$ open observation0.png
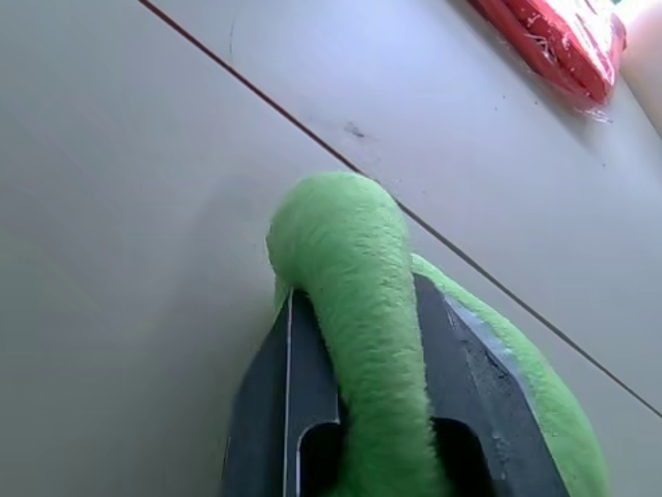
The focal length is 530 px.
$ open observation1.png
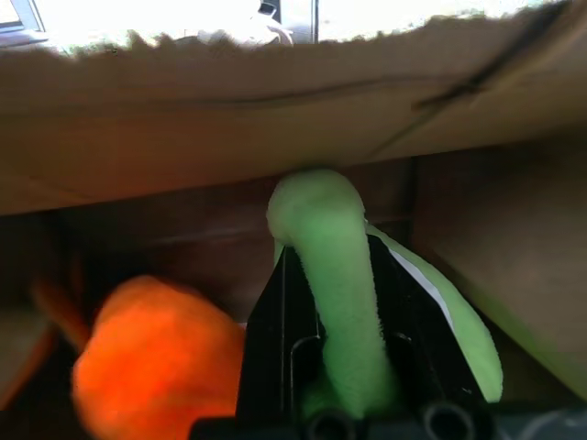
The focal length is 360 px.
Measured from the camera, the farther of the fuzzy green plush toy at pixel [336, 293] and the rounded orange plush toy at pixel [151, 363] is the rounded orange plush toy.
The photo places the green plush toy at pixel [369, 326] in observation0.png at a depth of 7 centimeters.
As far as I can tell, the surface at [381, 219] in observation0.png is 8 centimeters from the camera.
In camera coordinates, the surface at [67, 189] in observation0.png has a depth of 10 centimeters.
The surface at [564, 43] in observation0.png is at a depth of 31 centimeters.
